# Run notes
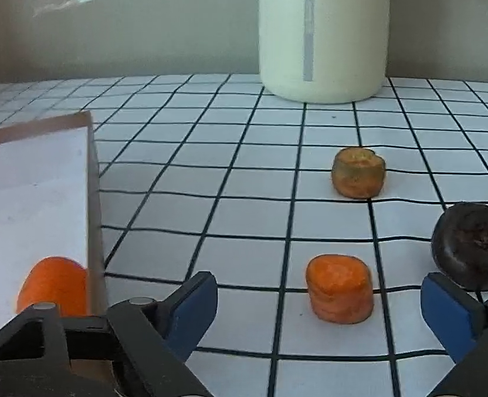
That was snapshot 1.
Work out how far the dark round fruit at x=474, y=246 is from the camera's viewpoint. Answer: 7.0 inches
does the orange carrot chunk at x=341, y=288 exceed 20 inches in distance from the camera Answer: no
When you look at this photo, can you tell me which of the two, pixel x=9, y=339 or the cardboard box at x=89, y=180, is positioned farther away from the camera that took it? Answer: the cardboard box at x=89, y=180
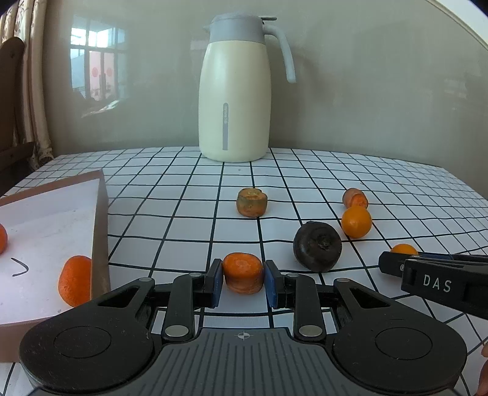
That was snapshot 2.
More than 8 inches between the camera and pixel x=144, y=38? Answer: yes
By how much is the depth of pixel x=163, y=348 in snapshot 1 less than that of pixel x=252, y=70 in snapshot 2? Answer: 9.3 inches
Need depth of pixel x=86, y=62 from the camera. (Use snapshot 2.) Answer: 14.9 inches
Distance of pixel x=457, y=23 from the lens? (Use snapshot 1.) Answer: 18.1 inches
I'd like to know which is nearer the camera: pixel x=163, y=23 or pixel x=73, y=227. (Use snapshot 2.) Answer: pixel x=73, y=227
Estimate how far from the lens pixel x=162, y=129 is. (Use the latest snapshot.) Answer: 19.1 inches
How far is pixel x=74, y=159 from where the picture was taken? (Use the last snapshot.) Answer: 16.7 inches
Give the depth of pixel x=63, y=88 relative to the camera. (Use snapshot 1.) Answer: 20.3 inches
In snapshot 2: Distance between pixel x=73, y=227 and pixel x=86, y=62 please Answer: 18.5 inches
